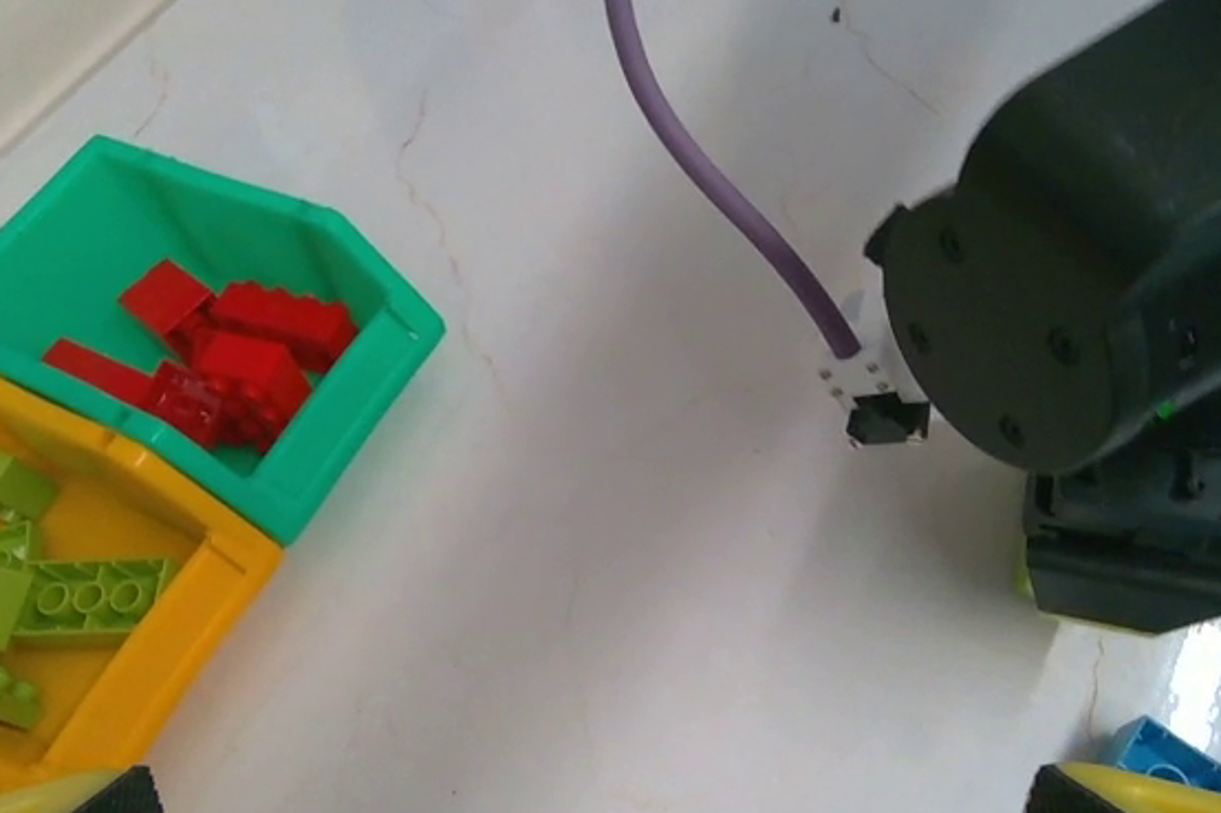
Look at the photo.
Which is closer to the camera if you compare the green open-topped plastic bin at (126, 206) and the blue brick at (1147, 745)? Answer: blue brick
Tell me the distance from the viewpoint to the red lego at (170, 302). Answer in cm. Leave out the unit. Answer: 39.9
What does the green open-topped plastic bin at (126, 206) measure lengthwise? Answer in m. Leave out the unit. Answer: 0.184
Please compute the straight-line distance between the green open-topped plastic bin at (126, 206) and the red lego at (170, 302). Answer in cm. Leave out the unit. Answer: 5.1
